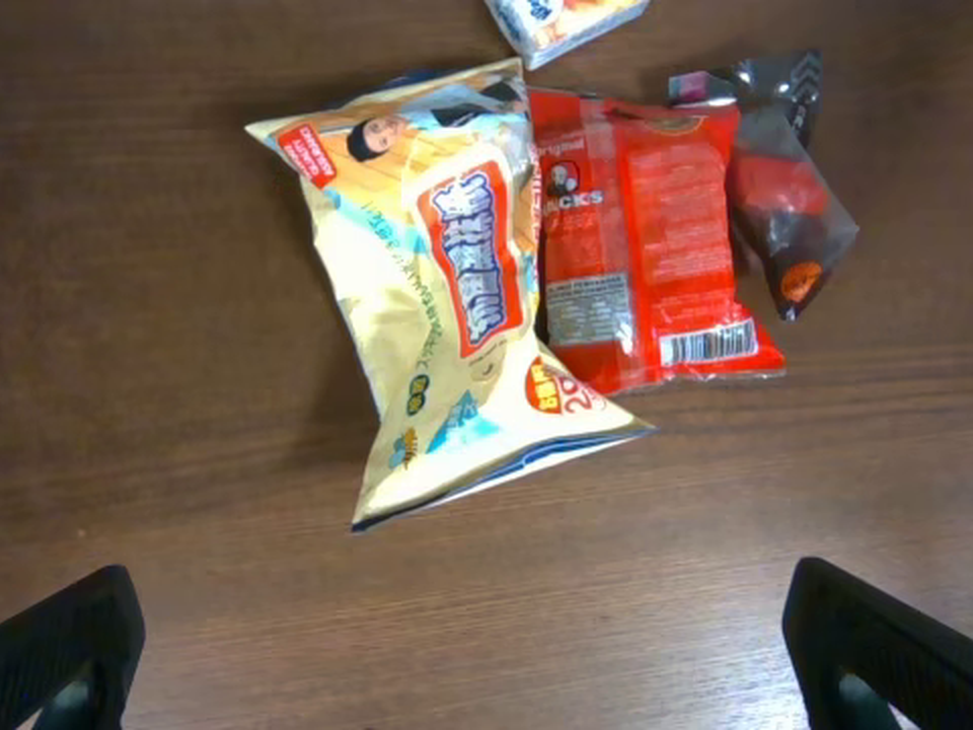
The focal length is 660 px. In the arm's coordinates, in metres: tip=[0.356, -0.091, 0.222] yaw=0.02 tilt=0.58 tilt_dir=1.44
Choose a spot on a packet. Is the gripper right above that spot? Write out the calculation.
Packet: at (793, 222)
Spot straight below the gripper: (421, 495)
Error right in the image ≈ 0.184 m
Error up in the image ≈ 0.134 m
Image right, in the arm's axes = (cos(yaw), sin(yaw)) = (cos(0.02), sin(0.02)) = (1.000, 0.020)
Image up, in the arm's axes = (-sin(yaw), cos(yaw)) = (-0.020, 1.000)
Move = error right * image right + error up * image up = 0.184 * (1.000, 0.020) + 0.134 * (-0.020, 1.000) = (0.181, 0.138) m
Goal = tip + move = (0.356, -0.091) + (0.181, 0.138) = (0.537, 0.047) m
Distance to move = sqrt(0.181^2 + 0.138^2) = 0.228 m
Lined up (within 0.02 m)? 0.228 >= 0.02, so no
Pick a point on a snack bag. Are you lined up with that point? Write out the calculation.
Snack bag: at (414, 165)
Spot straight below the gripper: (421, 495)
Error right in the image ≈ -0.006 m
Error up in the image ≈ 0.141 m
Image right, in the arm's axes = (cos(yaw), sin(yaw)) = (cos(0.02), sin(0.02)) = (1.000, 0.020)
Image up, in the arm's axes = (-sin(yaw), cos(yaw)) = (-0.020, 1.000)
Move = error right * image right + error up * image up = -0.006 * (1.000, 0.020) + 0.141 * (-0.020, 1.000) = (-0.009, 0.141) m
Goal = tip + move = (0.356, -0.091) + (-0.009, 0.141) = (0.347, 0.050) m
Distance to move = sqrt((-0.009)^2 + 0.141^2) = 0.141 m
Lined up (within 0.02 m)? 0.141 >= 0.02, so no
